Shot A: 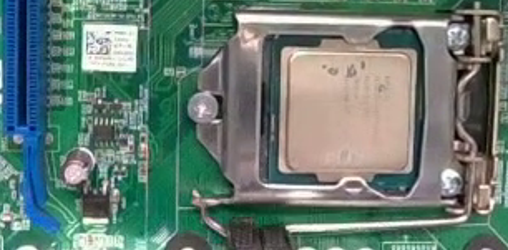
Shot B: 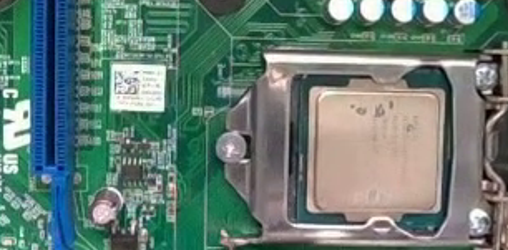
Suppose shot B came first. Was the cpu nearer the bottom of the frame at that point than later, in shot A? yes
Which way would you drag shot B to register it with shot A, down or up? up
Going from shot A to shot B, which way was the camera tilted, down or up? up
